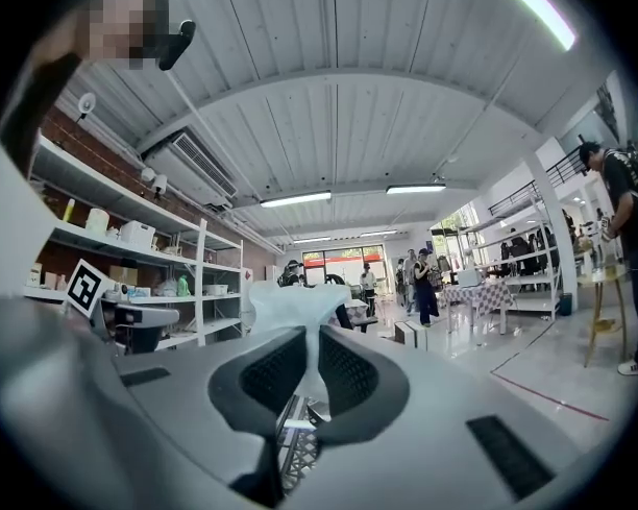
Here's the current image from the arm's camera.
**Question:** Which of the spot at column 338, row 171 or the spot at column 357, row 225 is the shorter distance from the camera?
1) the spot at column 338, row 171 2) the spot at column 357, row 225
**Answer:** 1

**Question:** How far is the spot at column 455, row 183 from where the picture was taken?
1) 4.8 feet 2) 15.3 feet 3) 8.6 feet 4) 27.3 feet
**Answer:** 3

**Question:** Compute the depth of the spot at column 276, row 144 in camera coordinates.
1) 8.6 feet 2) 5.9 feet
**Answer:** 2

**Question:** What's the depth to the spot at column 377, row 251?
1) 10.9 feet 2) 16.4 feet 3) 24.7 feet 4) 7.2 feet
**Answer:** 2

